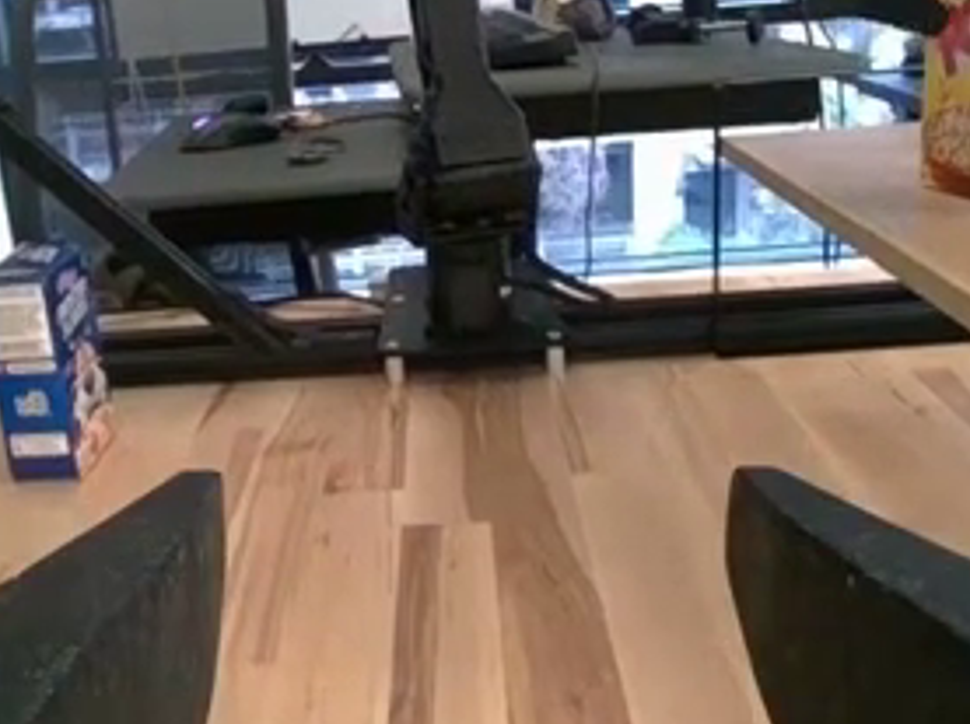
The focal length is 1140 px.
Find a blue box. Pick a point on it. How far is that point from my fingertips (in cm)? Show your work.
Where the fingertips would meet: pixel (493, 513), depth ≈ 10.9 cm
Blue box: pixel (36, 295), depth ≈ 61.6 cm
Forward = object depth - fingertip depth = 61.6 - 10.9 = 50.7 cm
Right of the fingertips ≈ -19.9 cm
Down from the fingertips ≈ -3.2 cm
Straight-line distance = sqrt(forward^2 + right^2 + down^2) = sqrt(50.7^2 + (-19.9)^2 + (-3.2)^2) = 54.6 cm
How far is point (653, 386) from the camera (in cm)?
72.1
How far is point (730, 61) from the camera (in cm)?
124.6
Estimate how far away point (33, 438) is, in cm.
64.6
